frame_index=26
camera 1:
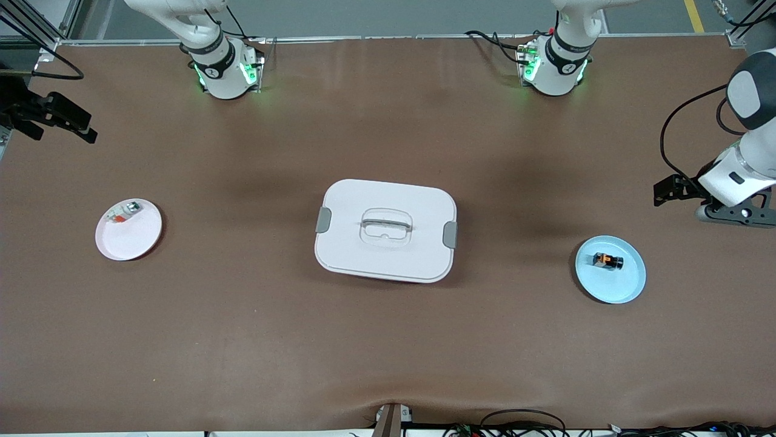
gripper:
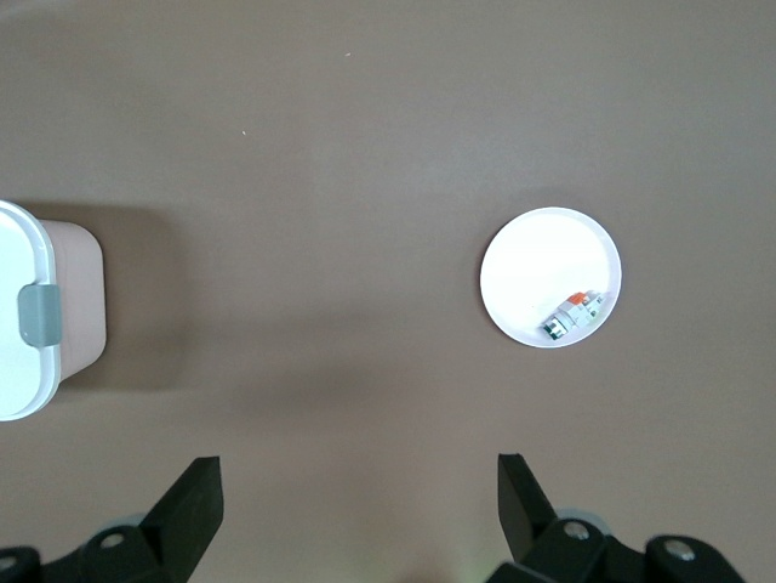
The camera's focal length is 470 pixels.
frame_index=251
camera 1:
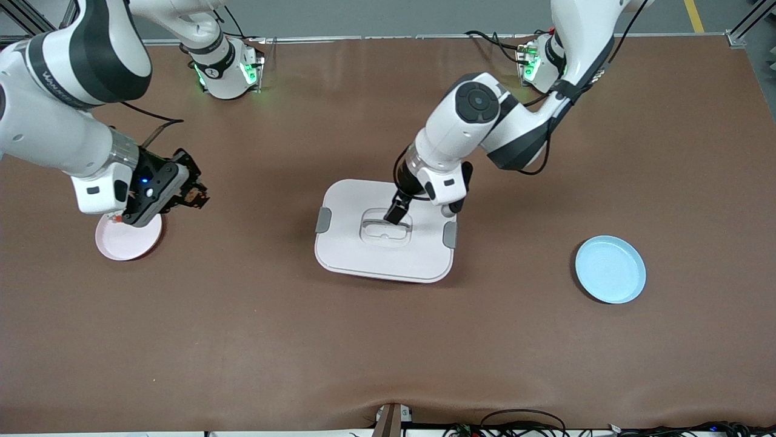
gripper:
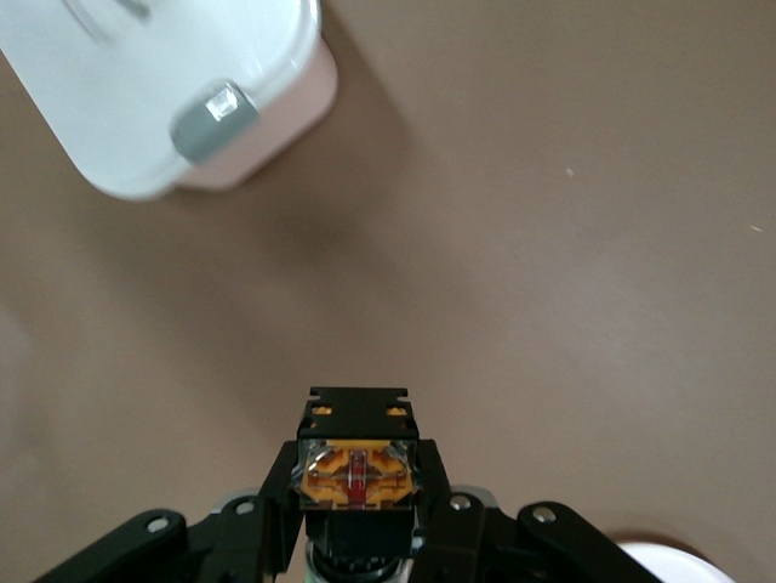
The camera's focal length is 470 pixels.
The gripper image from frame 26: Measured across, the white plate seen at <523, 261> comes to 18.2 centimeters.
